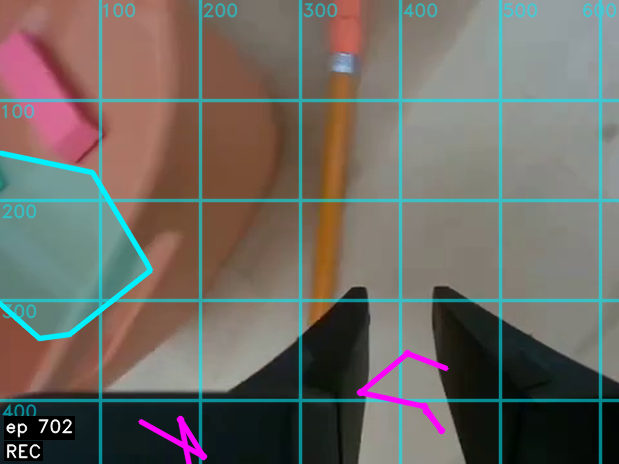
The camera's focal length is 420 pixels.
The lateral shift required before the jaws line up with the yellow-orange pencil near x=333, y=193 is 2.0 cm left.
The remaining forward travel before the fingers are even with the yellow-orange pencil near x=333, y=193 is 3.7 cm.
